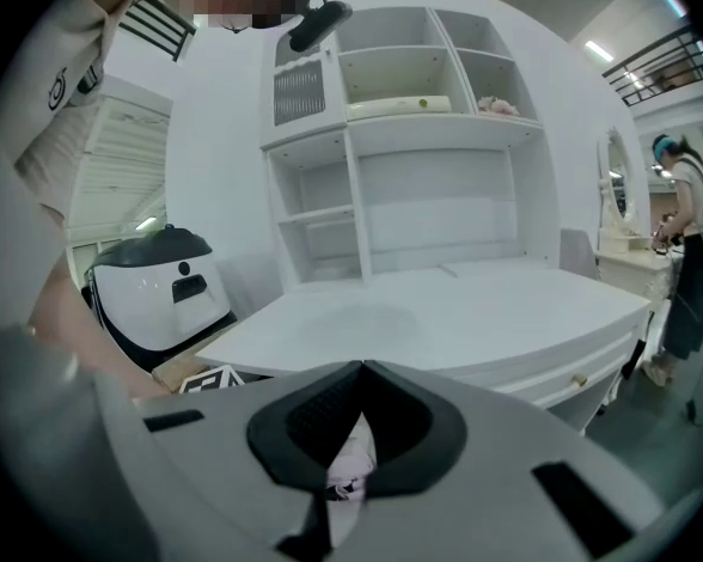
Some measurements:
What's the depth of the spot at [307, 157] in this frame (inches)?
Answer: 22.7 inches
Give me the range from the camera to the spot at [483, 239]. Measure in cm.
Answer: 64.5 centimetres
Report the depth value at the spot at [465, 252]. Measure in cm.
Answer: 67.3 centimetres
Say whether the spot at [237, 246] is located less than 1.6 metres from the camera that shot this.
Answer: yes
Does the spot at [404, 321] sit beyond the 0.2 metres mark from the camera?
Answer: yes
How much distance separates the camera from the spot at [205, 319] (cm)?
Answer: 61.2 centimetres
